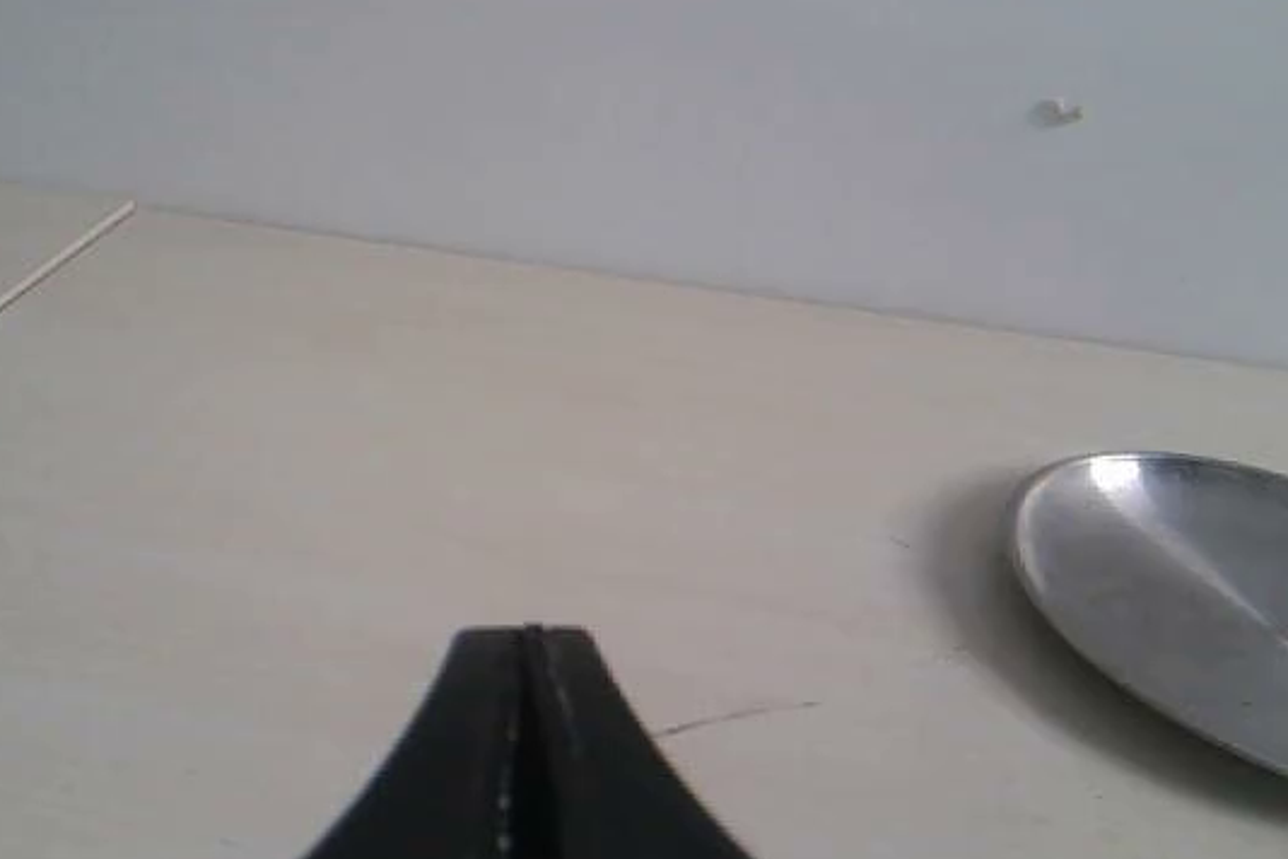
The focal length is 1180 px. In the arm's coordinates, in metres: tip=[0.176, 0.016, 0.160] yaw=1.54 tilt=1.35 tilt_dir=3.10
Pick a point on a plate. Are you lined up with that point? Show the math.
Plate: at (1175, 592)
Where the gripper would land if lowered vertically: below the picture
Offset right in the picture ≈ 0.268 m
Offset up in the picture ≈ 0.267 m
Picture right, in the arm's axes = (cos(yaw), sin(yaw)) = (cos(1.54), sin(1.54)) = (0.031, 1.000)
Picture up, in the arm's axes = (-sin(yaw), cos(yaw)) = (-1.000, 0.031)
Move = offset right × picture right + offset up × picture up = 0.268 × (0.031, 1.000) + 0.267 × (-1.000, 0.031) = (-0.259, 0.276) m
New position = tip + move = (0.176, 0.016) + (-0.259, 0.276) = (-0.083, 0.292) m
Length of the move = √((-0.259)² + 0.276²) = 0.378 m
Lined up (within 0.02 m)? 0.378 ≥ 0.02, so no
